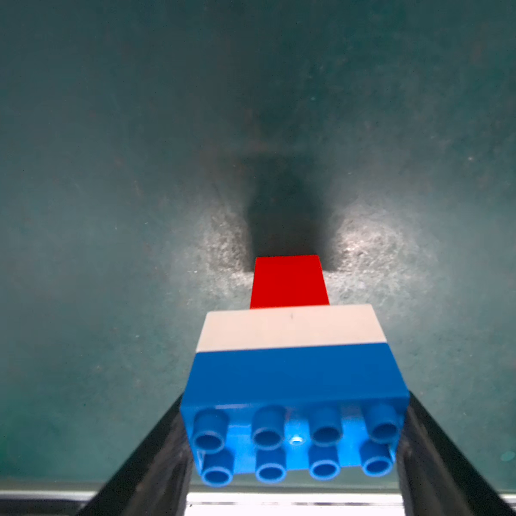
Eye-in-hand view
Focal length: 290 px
To get the tool pointing straight at the blue block located at (285, 409), which way do I go and by how much? 0.1 inches to the left and 0.8 inches up.
